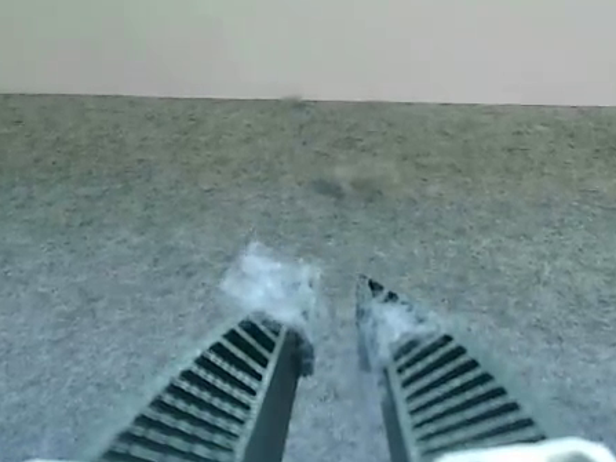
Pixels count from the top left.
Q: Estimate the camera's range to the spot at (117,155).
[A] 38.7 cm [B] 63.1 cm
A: A
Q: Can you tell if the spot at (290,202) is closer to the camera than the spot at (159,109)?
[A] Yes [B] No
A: A
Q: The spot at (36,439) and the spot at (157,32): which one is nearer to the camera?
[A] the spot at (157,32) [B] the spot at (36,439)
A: B
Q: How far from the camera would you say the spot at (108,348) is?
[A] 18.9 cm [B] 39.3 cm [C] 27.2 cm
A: C
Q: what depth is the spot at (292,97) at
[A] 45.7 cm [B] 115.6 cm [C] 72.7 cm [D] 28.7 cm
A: A
